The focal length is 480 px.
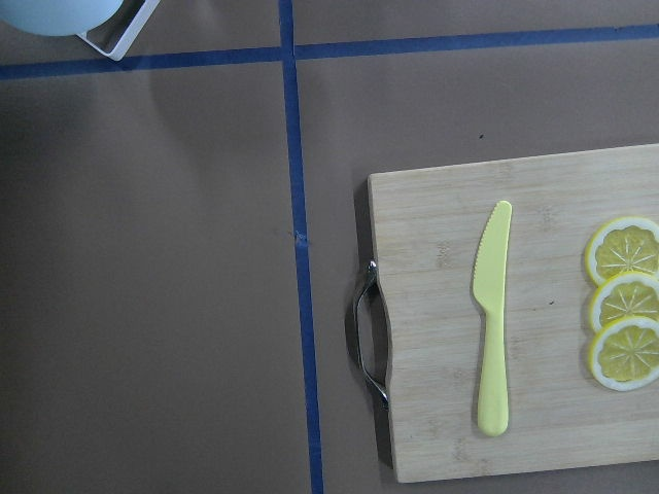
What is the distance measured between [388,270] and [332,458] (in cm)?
15.7

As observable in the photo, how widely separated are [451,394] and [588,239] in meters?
0.15

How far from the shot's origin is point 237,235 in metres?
0.36

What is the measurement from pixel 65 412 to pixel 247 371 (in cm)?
14.6

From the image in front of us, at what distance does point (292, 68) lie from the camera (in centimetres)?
34.5

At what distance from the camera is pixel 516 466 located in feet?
1.20

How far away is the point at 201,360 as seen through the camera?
0.37 metres

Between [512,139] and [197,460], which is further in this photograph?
[197,460]

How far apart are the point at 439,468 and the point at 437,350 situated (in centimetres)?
9.4

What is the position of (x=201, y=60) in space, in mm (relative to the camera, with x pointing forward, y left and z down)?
(344, 93, -136)

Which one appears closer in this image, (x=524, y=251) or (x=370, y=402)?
(x=524, y=251)

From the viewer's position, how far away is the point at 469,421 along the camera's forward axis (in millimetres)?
361

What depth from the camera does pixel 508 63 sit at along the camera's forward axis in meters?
0.34

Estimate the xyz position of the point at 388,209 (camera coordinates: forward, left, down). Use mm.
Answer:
(343, -42, -29)

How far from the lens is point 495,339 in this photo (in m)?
0.35

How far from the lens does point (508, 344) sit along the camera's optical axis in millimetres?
355

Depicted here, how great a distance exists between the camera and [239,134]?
0.35 metres

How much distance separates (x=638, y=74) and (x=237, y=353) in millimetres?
360

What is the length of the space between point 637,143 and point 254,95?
0.28 metres

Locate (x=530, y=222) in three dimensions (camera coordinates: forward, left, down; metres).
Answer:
(0.344, -0.144, -0.019)
